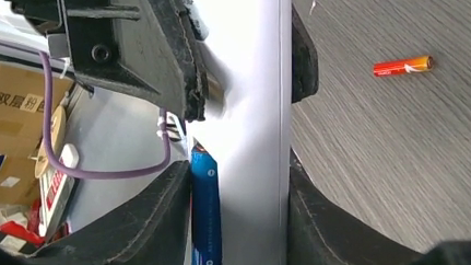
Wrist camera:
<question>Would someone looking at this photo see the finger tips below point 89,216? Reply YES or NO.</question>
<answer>NO.</answer>
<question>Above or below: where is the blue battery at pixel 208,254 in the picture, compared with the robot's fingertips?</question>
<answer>Below.</answer>
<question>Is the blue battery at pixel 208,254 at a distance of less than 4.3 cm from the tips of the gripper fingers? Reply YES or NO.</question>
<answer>YES.</answer>
